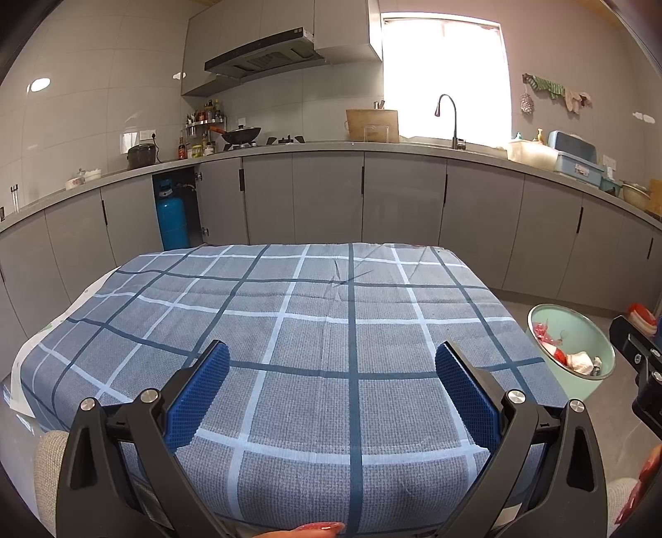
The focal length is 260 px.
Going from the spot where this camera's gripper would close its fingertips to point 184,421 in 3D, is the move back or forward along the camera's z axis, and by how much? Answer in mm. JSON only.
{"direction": "back", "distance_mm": 66}

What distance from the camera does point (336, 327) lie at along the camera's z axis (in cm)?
35.5

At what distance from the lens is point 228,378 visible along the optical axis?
0.862 feet

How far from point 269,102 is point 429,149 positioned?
1509 mm

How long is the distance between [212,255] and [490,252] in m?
1.295

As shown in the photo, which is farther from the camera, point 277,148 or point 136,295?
point 277,148

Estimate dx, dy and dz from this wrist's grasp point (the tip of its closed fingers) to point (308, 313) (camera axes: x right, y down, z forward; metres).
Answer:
(-0.034, 0.027, 0.253)

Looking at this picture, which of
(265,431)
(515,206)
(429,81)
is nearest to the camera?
(265,431)

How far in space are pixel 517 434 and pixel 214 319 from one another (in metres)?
0.400

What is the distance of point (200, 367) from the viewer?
85mm

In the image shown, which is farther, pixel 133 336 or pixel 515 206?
pixel 515 206

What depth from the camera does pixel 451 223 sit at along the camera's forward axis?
120.4 centimetres

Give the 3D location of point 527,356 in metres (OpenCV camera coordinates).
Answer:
(0.276, 0.120, 0.266)

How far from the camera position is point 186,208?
1.806m

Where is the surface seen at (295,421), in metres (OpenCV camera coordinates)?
(-0.035, 0.146, 0.216)

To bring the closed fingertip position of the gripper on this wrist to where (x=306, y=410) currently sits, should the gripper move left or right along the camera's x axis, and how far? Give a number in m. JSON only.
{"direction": "left", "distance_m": 0.025}

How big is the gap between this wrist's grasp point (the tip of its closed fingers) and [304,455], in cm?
13.9

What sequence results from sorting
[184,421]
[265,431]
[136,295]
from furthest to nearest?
1. [136,295]
2. [265,431]
3. [184,421]

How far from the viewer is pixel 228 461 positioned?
16.9 cm

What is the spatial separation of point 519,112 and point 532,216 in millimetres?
886

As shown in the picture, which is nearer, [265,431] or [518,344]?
[265,431]

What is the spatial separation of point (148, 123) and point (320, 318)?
7.764 feet

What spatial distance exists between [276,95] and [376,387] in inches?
89.16

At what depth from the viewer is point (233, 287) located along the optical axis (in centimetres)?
45.7

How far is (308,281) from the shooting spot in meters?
0.470

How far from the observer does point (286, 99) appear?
1744mm

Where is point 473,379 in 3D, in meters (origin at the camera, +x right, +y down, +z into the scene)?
(0.052, 0.039, 0.077)
